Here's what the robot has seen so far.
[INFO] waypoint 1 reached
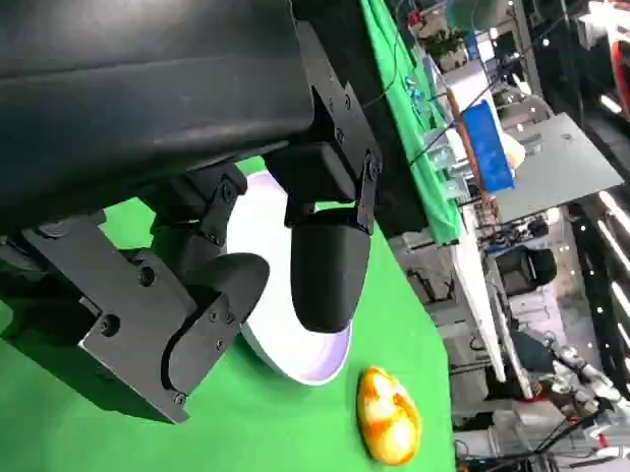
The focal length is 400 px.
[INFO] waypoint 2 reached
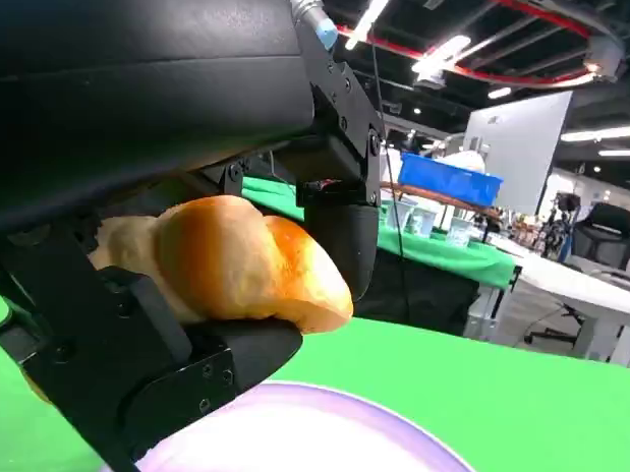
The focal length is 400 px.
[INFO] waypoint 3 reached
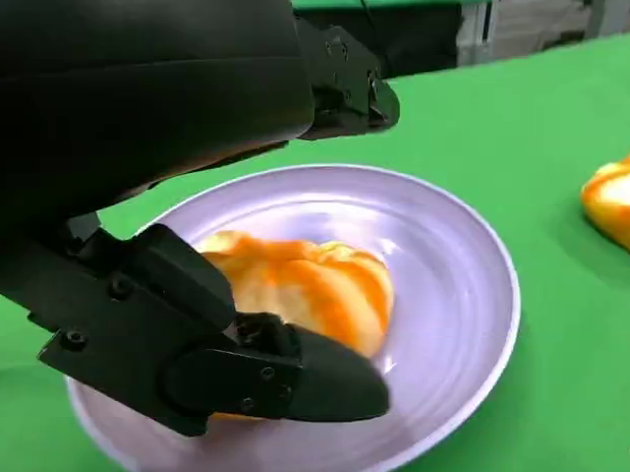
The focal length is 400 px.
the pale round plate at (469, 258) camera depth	0.19 m.
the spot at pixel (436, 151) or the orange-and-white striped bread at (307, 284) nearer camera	The orange-and-white striped bread at (307, 284).
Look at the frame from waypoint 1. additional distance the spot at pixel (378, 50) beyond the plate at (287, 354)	0.47 m.
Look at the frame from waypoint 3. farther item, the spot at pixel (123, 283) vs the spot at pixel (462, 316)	The spot at pixel (462, 316).
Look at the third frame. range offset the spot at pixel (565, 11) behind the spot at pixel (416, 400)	2.15 m.
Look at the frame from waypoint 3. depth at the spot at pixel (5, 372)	0.19 m.
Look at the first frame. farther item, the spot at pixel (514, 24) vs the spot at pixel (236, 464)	The spot at pixel (514, 24).
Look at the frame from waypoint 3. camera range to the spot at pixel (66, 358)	0.08 m.
